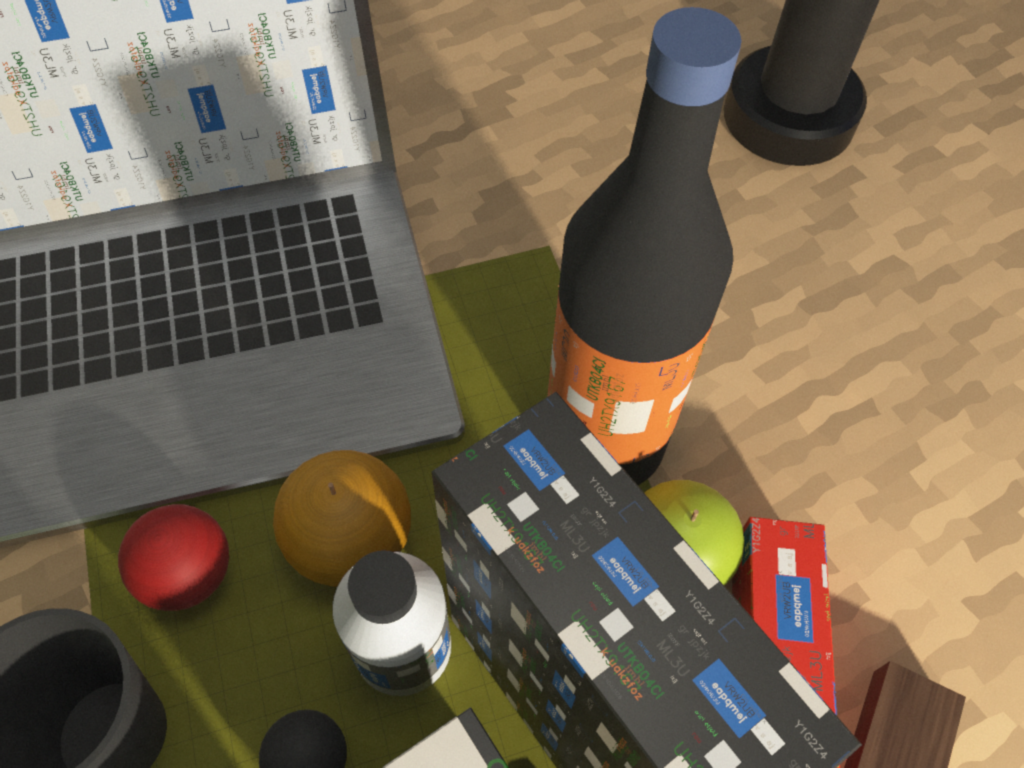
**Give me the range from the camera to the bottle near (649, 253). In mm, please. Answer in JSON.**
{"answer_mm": 377}

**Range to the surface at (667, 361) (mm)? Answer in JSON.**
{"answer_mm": 429}

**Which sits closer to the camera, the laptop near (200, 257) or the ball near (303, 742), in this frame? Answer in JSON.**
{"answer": "ball"}

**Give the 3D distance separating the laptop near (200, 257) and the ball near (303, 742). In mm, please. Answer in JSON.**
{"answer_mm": 331}

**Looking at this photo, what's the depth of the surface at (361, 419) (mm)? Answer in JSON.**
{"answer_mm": 565}

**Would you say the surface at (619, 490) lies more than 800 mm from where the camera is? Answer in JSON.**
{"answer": false}

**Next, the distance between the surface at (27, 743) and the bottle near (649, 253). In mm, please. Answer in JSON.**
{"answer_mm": 376}

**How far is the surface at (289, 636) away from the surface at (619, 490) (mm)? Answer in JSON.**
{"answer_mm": 255}

